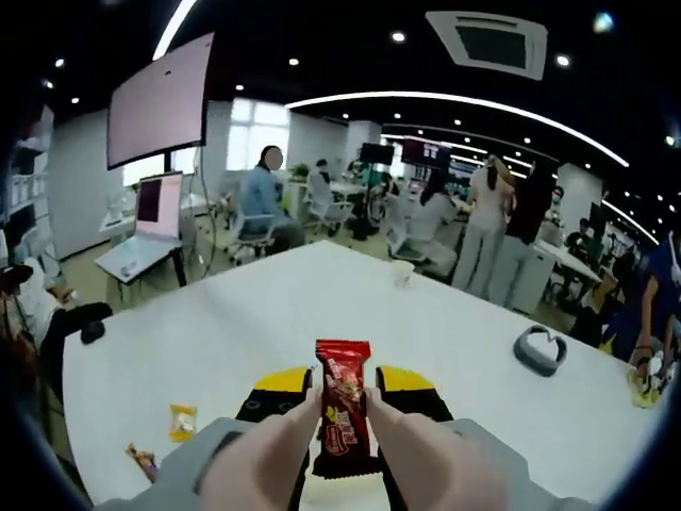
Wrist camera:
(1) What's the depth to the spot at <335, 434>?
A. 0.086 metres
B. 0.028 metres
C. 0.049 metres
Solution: A
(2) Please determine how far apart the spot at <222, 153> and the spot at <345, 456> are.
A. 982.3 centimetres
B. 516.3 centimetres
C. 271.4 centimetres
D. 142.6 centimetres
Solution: B
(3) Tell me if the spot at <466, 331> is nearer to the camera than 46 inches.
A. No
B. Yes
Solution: B
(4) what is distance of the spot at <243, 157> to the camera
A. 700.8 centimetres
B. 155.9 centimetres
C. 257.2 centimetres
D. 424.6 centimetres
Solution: D
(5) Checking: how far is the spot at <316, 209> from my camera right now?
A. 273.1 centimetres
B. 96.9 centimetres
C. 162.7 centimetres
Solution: A
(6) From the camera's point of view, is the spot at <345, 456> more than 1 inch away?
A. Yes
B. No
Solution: A
